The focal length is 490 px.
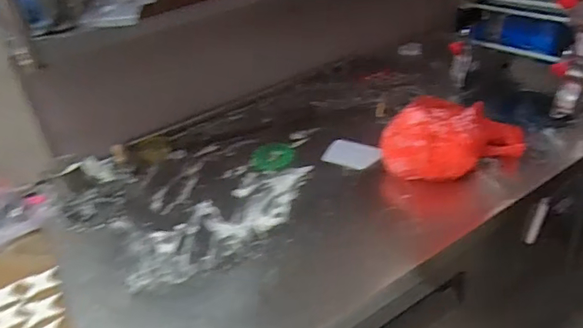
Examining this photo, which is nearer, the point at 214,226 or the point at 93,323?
the point at 93,323

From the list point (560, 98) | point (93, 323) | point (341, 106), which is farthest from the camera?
point (341, 106)

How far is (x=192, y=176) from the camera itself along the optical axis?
48.09 inches

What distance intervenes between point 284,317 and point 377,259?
7.45 inches

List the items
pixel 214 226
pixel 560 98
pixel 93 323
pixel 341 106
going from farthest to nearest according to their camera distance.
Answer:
pixel 341 106 → pixel 560 98 → pixel 214 226 → pixel 93 323

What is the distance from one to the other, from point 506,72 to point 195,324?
4.096 ft

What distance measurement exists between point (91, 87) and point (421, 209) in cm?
87.9

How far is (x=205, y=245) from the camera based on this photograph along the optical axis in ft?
3.19

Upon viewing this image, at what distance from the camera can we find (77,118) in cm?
128.9

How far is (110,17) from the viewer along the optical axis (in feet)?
2.93

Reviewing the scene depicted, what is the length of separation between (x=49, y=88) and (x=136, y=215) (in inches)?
16.55

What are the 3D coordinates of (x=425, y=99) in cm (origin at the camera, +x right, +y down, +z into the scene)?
(30.7, -14.7, 113.0)

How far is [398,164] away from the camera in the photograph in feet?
3.49

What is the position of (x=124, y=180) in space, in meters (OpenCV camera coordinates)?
(-0.417, 0.041, 1.232)

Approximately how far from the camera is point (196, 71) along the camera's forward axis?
1.42m

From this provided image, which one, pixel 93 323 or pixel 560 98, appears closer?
pixel 93 323

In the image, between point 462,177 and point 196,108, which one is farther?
point 196,108

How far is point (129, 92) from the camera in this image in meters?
1.34

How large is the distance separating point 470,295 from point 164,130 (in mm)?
1002

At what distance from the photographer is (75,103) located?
127.4 centimetres

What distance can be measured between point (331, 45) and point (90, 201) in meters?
0.88

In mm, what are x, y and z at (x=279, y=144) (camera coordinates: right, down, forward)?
(-31, -50, 1273)

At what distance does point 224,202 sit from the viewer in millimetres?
1103
